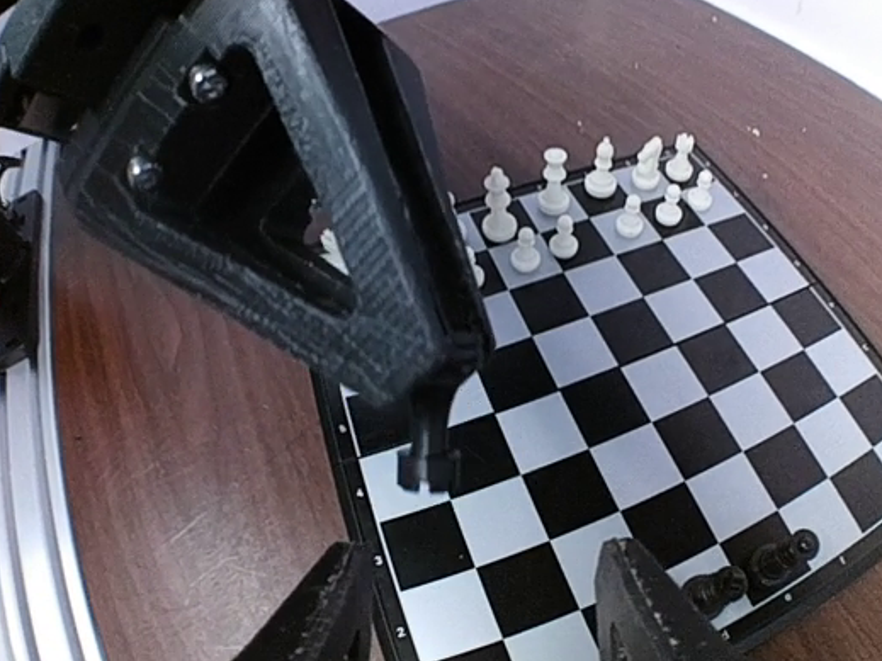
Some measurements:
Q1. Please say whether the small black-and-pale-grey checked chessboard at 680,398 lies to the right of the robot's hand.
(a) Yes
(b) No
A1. (a)

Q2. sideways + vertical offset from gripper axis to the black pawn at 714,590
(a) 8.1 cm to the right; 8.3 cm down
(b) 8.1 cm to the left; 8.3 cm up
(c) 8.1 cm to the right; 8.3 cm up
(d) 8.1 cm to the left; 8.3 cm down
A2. (a)

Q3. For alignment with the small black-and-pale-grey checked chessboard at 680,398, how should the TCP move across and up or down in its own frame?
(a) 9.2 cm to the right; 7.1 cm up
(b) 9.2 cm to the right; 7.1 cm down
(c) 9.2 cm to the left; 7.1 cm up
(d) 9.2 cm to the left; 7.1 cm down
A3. (b)

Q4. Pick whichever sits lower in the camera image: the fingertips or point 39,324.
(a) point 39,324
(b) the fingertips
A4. (b)

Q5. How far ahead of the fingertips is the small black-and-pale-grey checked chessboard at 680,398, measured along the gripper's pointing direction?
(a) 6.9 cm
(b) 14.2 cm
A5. (b)

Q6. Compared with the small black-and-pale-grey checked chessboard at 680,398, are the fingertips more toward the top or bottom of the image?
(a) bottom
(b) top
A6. (a)

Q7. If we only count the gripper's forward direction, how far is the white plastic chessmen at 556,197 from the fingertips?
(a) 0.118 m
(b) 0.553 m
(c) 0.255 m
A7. (c)

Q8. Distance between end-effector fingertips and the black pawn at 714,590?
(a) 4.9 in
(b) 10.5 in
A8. (a)

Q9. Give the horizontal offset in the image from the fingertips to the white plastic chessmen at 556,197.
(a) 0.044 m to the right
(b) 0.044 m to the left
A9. (a)

